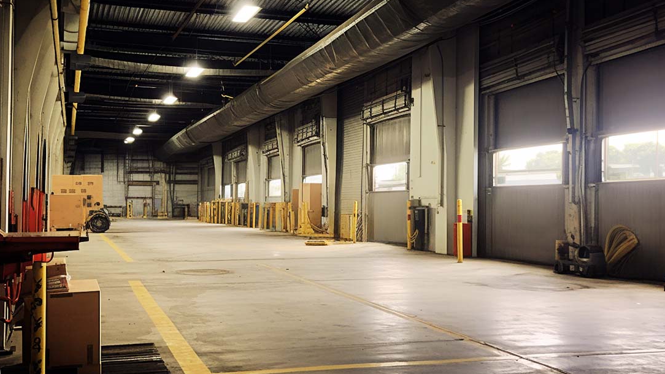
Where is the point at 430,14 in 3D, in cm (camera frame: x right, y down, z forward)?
(181, -319, 1146)

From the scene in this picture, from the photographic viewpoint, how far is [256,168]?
3093 cm

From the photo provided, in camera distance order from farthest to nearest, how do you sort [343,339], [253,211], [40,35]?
[253,211] > [40,35] > [343,339]

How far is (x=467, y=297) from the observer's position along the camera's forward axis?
8027 mm

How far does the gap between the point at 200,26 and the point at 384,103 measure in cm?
592

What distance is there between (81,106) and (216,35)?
50.8 feet

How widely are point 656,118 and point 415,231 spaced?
22.6 ft

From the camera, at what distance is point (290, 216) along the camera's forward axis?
24.3 meters

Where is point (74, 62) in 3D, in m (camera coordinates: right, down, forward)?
(-6.78, -3.26, 15.97)

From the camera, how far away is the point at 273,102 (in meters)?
20.6

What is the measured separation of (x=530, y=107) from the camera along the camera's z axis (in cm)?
1290

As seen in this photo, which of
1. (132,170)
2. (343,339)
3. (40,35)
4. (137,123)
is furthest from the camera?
(132,170)

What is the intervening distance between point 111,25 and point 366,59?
321 inches

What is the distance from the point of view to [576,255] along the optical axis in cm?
1094

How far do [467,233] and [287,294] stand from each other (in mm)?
6957

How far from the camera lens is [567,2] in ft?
37.8

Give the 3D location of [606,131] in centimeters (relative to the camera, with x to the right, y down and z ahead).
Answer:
(480, -97, 1090)

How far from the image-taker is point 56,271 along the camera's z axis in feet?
15.3

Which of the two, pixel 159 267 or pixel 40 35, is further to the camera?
pixel 159 267

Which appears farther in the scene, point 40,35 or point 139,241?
point 139,241

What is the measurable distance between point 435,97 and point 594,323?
9.18m

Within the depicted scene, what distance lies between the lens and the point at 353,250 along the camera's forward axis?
52.1ft

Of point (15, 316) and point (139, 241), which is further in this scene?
point (139, 241)
